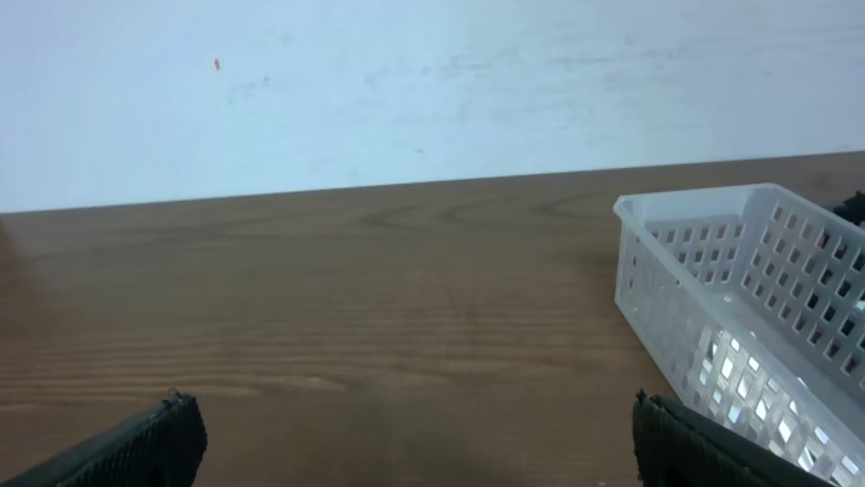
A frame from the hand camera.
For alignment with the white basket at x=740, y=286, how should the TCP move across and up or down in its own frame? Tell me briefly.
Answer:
Go 26.7 centimetres to the right and 11.4 centimetres down.
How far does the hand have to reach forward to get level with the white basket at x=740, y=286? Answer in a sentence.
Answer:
The forward distance from the fingertips along the approach axis to the white basket is 25.6 centimetres.
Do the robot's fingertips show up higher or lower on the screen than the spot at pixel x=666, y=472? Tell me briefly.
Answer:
In the photo, the robot's fingertips appear higher than the spot at pixel x=666, y=472.
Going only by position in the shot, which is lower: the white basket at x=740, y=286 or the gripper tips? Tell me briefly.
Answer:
In the shot, the gripper tips appear lower than the white basket at x=740, y=286.
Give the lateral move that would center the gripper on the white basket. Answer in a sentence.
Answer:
Relative to the jaws, the side-to-side position of the white basket is 26.7 centimetres to the right.
